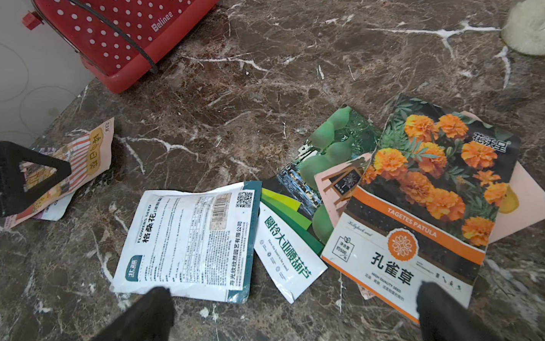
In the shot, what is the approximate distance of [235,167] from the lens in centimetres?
32.4

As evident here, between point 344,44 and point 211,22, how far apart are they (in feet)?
0.939

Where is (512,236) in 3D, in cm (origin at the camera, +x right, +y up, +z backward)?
(19.4, -4.9, -19.4)

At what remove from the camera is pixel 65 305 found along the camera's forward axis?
329 millimetres

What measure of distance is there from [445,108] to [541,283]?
0.161 metres

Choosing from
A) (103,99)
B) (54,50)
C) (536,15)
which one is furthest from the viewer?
(54,50)

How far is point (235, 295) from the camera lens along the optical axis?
25.1 cm

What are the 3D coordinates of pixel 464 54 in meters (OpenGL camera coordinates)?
(0.225, 0.126, -0.274)

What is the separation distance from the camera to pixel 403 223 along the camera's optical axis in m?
0.216

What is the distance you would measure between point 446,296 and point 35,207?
20.16 inches

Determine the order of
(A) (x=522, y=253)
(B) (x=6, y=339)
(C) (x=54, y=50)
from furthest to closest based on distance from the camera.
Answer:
(C) (x=54, y=50) > (B) (x=6, y=339) > (A) (x=522, y=253)

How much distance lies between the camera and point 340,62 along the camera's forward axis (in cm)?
33.6

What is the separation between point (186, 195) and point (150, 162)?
98 millimetres

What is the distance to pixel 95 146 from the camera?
426 millimetres

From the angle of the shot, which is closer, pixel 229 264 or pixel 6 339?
pixel 229 264

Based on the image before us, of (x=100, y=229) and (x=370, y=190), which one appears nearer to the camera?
(x=370, y=190)

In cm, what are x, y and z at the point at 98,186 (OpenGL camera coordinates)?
(-25.1, -1.9, -39.8)

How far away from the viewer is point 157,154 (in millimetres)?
382

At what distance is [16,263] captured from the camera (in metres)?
0.390

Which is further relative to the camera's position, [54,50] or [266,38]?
[54,50]

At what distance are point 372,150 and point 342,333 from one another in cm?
15.9

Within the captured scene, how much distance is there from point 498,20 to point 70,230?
60.7cm

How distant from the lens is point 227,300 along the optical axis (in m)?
0.253
